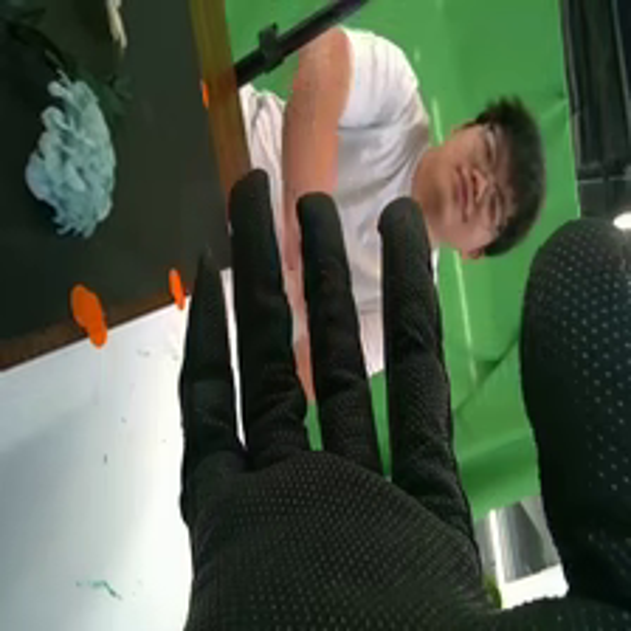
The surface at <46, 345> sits 5.7 inches from the camera.
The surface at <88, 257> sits 6.7 inches from the camera.
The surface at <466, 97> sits 48.2 inches from the camera.
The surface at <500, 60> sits 46.9 inches from the camera.
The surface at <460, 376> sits 50.2 inches from the camera.
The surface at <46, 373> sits 5.6 inches from the camera.
